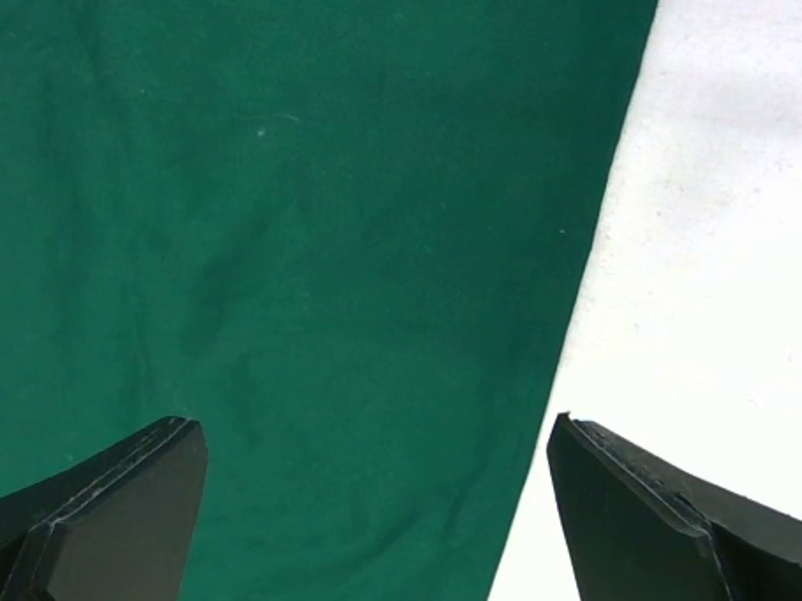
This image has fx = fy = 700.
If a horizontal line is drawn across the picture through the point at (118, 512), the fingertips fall above it.
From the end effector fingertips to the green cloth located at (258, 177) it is 14.7 cm.
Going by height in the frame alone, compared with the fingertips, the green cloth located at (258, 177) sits higher.
